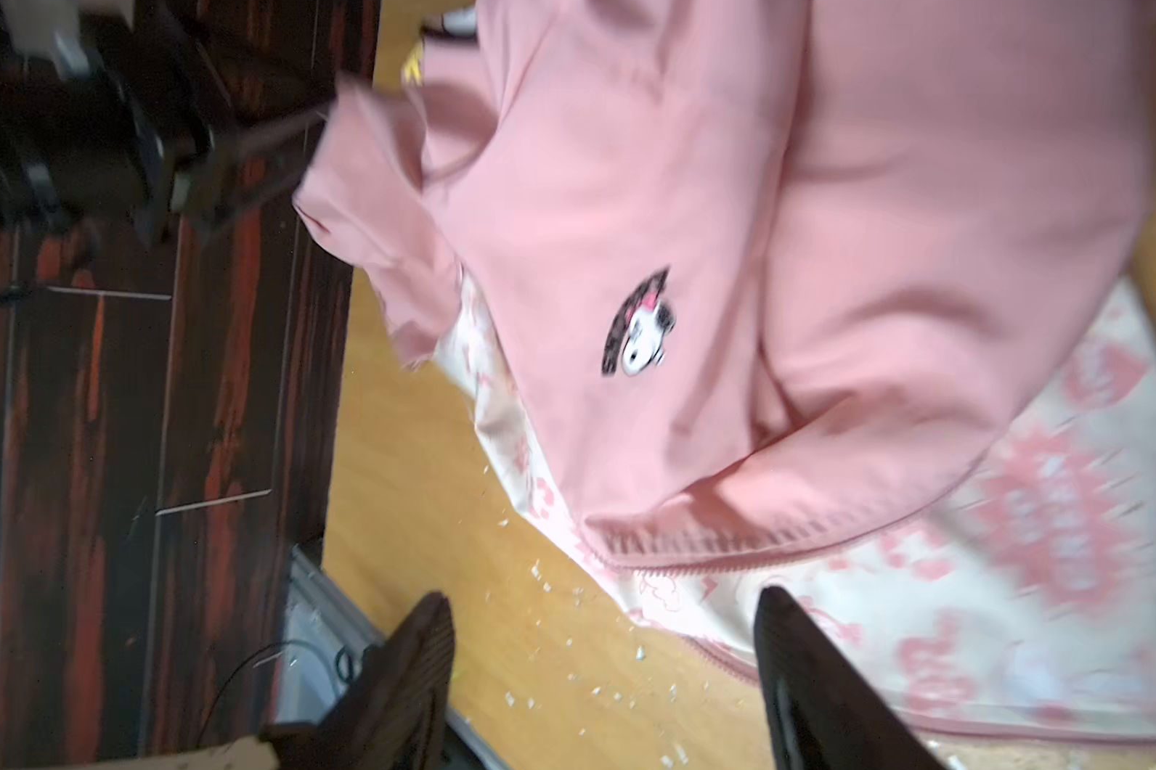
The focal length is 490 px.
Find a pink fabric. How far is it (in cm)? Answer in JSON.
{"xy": [881, 287], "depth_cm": 20.7}
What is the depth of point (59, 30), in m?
0.218
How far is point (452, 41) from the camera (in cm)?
29.2
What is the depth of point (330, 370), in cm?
67.5
